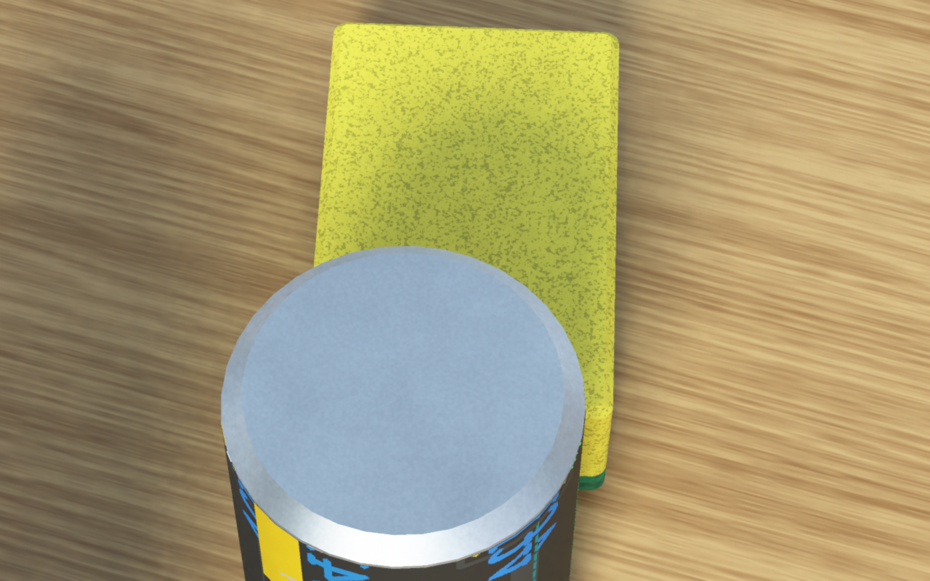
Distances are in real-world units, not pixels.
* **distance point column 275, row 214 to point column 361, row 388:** 17.0 cm
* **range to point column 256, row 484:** 46.9 cm
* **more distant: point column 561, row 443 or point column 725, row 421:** Point column 725, row 421
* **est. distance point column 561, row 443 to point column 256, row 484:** 5.5 cm
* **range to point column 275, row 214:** 64.0 cm
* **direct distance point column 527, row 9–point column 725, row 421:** 12.6 cm
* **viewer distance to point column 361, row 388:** 47.6 cm
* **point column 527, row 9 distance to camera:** 67.2 cm
